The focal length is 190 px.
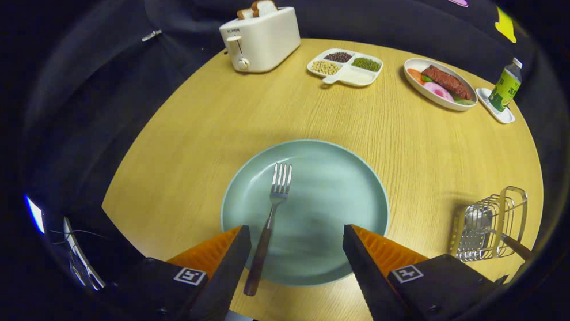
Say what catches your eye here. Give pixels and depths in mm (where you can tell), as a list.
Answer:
- green bottle (505, 88)
- white toaster (259, 39): 326 mm
- fork (269, 223): 218 mm
- wire cutlery holder (493, 225)
- pale green plate (340, 184): 234 mm

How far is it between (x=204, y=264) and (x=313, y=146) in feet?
0.694

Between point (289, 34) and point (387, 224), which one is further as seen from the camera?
point (289, 34)

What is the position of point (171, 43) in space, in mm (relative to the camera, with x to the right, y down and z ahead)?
(-542, -608, 580)

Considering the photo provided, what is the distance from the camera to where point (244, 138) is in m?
0.310

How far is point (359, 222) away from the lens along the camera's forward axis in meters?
0.203

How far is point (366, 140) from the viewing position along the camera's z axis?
26.8cm

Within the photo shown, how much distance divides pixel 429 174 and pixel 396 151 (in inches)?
2.62

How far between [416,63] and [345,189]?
441 millimetres

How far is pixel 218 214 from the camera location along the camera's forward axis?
0.243 meters

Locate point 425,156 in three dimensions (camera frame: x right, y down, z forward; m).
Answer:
(0.215, -0.006, 0.233)

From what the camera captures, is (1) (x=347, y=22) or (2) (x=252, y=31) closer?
(2) (x=252, y=31)

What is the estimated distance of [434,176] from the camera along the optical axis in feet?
0.699

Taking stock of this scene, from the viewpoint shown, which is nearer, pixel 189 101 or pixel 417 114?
pixel 417 114

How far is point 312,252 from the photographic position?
0.194 m

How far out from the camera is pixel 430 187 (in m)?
0.207

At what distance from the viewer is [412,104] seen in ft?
0.956

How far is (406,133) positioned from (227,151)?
29.7cm
